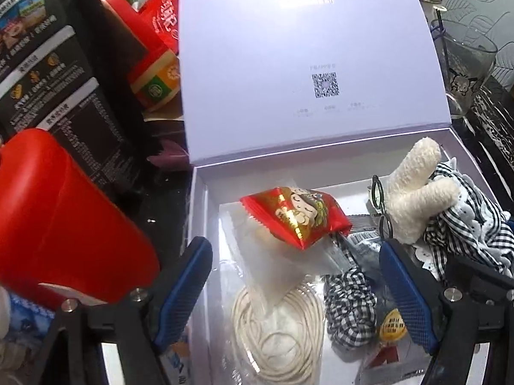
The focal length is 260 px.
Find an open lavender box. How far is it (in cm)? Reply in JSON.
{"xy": [202, 223], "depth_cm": 17.7}
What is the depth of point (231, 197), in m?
0.23
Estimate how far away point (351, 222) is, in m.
0.18
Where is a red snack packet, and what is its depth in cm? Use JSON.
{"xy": [294, 215], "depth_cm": 13.5}
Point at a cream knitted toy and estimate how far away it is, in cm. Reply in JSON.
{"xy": [419, 193], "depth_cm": 14.2}
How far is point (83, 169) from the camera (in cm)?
16.4
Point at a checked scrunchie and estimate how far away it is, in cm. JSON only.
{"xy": [350, 305], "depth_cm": 14.7}
